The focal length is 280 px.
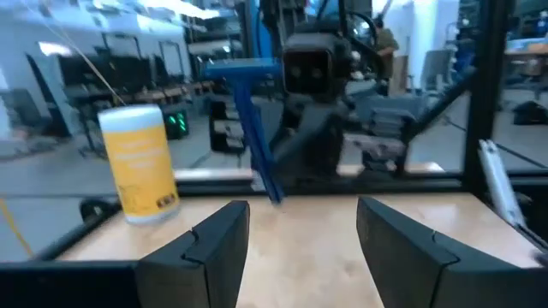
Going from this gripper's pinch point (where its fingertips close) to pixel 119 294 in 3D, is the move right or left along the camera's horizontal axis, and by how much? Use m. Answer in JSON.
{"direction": "left", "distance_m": 0.031}

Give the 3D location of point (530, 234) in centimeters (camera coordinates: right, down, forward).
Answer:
(37.6, 11.6, 40.6)

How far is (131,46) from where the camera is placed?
16.210 ft

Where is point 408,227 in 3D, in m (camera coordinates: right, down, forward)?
(0.037, 0.020, 0.077)

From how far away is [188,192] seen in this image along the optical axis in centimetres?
62.9

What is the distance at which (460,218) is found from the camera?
46.2 centimetres

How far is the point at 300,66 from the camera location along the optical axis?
241mm

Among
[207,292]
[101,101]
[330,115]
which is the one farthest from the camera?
[101,101]

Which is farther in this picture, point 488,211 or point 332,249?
point 488,211

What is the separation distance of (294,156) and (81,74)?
15.616 ft

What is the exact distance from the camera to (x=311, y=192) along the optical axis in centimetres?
58.4

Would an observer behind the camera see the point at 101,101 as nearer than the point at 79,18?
Yes

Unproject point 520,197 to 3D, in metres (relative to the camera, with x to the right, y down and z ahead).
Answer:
(0.467, 0.078, 0.525)

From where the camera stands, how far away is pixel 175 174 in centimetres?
74.9

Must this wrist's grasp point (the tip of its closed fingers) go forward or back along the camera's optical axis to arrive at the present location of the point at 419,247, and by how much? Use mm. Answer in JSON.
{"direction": "back", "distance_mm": 43}

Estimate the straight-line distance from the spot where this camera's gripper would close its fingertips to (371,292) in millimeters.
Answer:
285

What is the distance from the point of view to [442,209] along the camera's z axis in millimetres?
493

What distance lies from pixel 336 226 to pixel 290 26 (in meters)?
0.33

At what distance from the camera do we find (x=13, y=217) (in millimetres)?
2537

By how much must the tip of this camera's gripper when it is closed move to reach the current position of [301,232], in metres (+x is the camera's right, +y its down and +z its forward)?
(0.033, 0.108, 0.357)

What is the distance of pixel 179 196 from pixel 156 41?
217.09 inches

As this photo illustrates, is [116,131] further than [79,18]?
No

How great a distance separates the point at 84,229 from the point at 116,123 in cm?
21.0

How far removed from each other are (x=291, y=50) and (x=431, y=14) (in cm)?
551.9

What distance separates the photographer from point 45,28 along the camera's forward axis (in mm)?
4391

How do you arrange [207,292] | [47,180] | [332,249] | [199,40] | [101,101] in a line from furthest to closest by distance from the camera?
[199,40] → [101,101] → [47,180] → [332,249] → [207,292]

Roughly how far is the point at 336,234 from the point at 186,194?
35.4 centimetres
